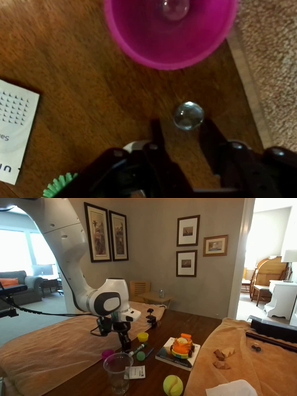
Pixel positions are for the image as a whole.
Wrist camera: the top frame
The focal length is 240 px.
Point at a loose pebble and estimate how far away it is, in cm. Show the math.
Position in the image: (188, 115)
Endpoints: (174, 111), (203, 121)
Apparent size = sqrt((203 - 174)**2 + (121 - 111)**2) = 31 px
Real size ~ 2.1 cm
Distance from the camera = focal length * real size / apparent size = 240 * 2.1 / 31 = 16.3 cm
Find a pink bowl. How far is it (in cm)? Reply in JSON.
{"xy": [168, 55], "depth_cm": 12.8}
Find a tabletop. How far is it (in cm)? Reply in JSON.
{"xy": [59, 34], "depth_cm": 14.3}
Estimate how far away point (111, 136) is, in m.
0.171
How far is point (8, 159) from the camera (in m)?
0.177
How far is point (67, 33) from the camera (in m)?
0.143
